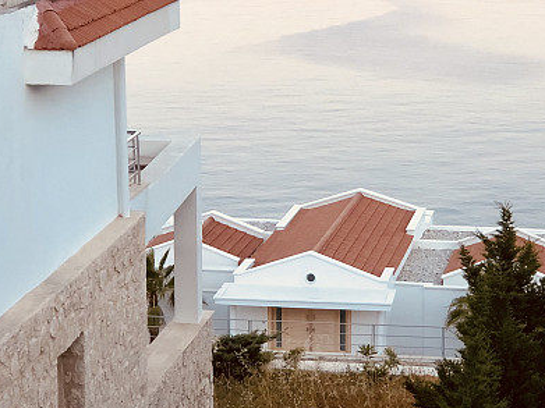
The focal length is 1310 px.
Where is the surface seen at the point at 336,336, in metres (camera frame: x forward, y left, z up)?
(30.36, -1.48, -3.05)

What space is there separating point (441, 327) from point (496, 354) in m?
16.2

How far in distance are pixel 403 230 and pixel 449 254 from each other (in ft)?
6.22

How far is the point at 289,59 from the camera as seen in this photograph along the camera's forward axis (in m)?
69.4

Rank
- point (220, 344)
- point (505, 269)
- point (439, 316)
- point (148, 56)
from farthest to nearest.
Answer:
point (148, 56) > point (439, 316) > point (220, 344) > point (505, 269)

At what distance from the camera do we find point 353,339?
30.4 metres

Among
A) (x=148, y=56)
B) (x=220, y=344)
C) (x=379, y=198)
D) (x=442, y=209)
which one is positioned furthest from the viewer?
(x=148, y=56)

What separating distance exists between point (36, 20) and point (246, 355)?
1109 cm

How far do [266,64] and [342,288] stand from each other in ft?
130

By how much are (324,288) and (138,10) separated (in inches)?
742

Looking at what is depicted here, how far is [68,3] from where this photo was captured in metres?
10.6

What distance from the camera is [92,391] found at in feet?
37.0

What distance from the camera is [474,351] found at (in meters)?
12.6

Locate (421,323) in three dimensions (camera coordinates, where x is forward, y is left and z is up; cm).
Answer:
(3050, -347, -279)

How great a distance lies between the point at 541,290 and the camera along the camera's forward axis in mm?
15312

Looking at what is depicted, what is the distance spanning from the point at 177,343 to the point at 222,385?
4874 mm

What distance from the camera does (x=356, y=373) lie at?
66.3ft

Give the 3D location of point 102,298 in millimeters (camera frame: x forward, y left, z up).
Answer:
(11500, 1471, -818)

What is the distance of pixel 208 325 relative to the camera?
51.5 ft

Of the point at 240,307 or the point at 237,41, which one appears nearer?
the point at 240,307

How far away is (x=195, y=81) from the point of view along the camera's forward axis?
65094 mm

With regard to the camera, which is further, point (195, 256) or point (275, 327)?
point (275, 327)
